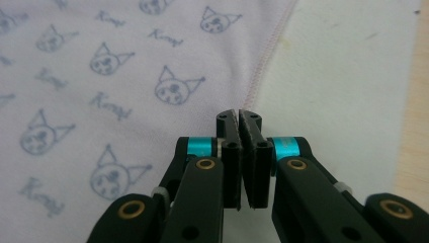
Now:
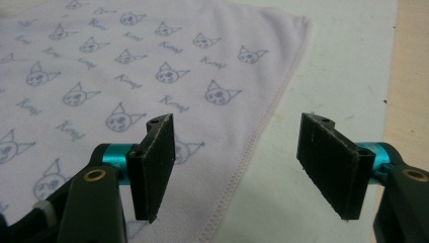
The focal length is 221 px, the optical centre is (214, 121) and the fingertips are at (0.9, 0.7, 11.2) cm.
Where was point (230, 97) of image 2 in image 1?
[229, 23]
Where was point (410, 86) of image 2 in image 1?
out of view
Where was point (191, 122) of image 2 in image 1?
[187, 56]
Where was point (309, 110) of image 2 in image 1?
[322, 32]
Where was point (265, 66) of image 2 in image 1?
out of view
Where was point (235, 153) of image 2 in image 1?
[241, 86]
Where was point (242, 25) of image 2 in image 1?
out of view
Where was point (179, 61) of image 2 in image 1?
out of view
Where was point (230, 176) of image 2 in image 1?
[237, 112]
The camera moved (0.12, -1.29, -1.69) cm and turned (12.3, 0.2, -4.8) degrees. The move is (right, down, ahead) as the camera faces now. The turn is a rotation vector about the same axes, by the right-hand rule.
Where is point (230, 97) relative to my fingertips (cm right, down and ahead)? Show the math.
Match in image 1: (229, 23)
Lens distortion: small
Corrected for the turn = (229, 23) rotated by (-12.3, -0.2, 4.8) degrees = (233, 77)
Shift in y = 77 - 97 = -20 px
Pixels from centre = 77 - 121 = -44 px
Depth = (focal length * move down - pixels from centre * move ahead) / shift = (221 * (-1.29) - (-44) * (-1.69)) / (-20) = (-285.09 - 74.36) / (-20) = -359.45 / (-20) = 18.0 cm
Right of the camera = (x - centre x) * depth / focal length = (230 - 214) * 18.0 / 221 = 1.3 cm
Down from the camera = (y - centre y) * depth / focal length = (97 - 121) * 18.0 / 221 = -2.0 cm
From the fingertips = (right, down, depth) - fingertips = (1.3, -2.0, 18.0) - (0.9, 0.7, 11.2) = (0.4, -2.7, 6.8) cm
Between the fingers? no
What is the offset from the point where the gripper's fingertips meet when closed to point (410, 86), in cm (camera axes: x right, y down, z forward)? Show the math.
Match in image 1: out of view, so can't triangulate
Depth by eye ~ 21.1 cm
Right of the camera ~ 18.9 cm
Down from the camera ~ -3.3 cm
From the fingertips = (right, down, depth) - fingertips = (18.9, -3.3, 21.1) - (0.9, 0.7, 11.2) = (18.0, -4.0, 9.9) cm
Between the fingers? no
